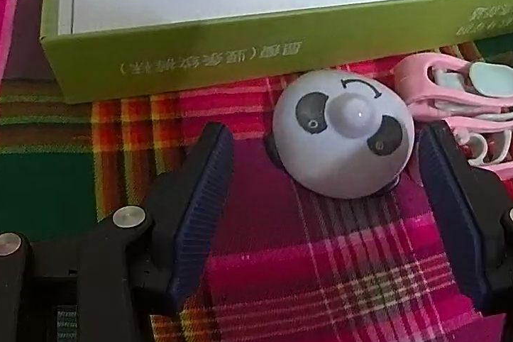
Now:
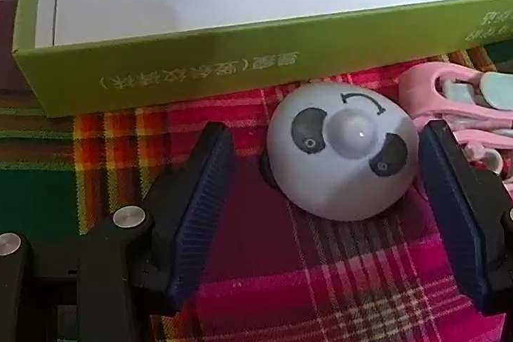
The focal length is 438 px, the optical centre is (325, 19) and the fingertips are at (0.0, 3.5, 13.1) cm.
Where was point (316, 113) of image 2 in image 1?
[318, 97]
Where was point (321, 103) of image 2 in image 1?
[322, 88]
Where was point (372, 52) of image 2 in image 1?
[370, 44]
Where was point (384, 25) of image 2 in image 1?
[381, 17]
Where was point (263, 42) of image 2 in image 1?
[269, 32]
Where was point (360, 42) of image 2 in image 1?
[358, 33]
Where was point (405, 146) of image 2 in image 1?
[400, 128]
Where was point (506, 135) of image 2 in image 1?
[491, 120]
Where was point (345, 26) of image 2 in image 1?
[345, 18]
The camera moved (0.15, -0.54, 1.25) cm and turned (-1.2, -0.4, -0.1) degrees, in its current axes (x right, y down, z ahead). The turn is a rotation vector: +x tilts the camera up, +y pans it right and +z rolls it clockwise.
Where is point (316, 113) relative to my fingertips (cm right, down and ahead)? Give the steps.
Same point in image 1: (318, 97)
Lens distortion: small
Without the rotation = (318, 97) rotated by (1.2, 0.4, 0.1) degrees = (321, 88)
Shift in y = 88 - 113 = -25 px
Pixels from centre = 88 - 19 = 69 px
Depth = (focal length * move down - pixels from centre * move ahead) / shift = (438 * (-0.54) - 69 * 1.25) / (-25) = (-236.52 - 86.25) / (-25) = -322.77 / (-25) = 12.9 cm
Right of the camera = (x - centre x) * depth / focal length = (316 - 325) * 12.9 / 438 = -0.3 cm
Down from the camera = (y - centre y) * depth / focal length = (113 - 19) * 12.9 / 438 = 2.8 cm
From the fingertips = (right, down, depth) - fingertips = (-0.3, 2.8, 12.9) - (0.0, 3.5, 13.1) = (-0.3, -0.7, -0.2) cm
Would the fingertips close on that exact spot? yes
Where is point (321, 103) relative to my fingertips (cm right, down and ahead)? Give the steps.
Same point in image 1: (322, 88)
Lens distortion: small
Without the rotation = (322, 88) rotated by (1.2, 0.4, 0.1) degrees = (325, 79)
Shift in y = 79 - 103 = -24 px
Pixels from centre = 79 - 19 = 60 px
Depth = (focal length * move down - pixels from centre * move ahead) / shift = (438 * (-0.54) - 60 * 1.25) / (-24) = (-236.52 - 75) / (-24) = -311.52 / (-24) = 13.0 cm
Right of the camera = (x - centre x) * depth / focal length = (321 - 325) * 13.0 / 438 = -0.1 cm
Down from the camera = (y - centre y) * depth / focal length = (103 - 19) * 13.0 / 438 = 2.5 cm
From the fingertips = (right, down, depth) - fingertips = (-0.1, 2.5, 13.0) - (0.0, 3.5, 13.1) = (-0.1, -1.0, -0.1) cm
Would the fingertips close on that exact spot? yes
